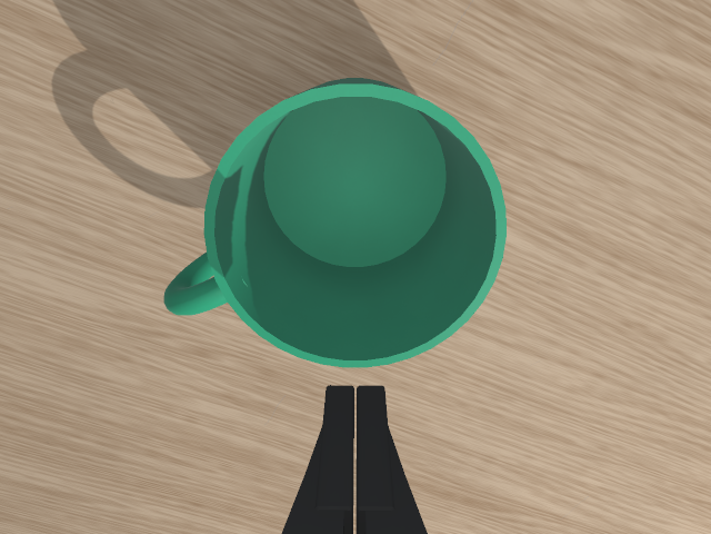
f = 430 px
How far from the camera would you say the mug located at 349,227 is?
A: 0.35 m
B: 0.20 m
B: 0.20 m
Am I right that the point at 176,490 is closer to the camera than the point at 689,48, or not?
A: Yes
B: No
B: No
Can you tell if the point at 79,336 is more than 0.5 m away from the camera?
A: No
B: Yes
A: No
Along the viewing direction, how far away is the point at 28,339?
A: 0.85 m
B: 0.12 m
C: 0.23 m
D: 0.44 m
C: 0.23 m
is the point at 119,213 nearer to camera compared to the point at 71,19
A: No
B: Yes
A: No
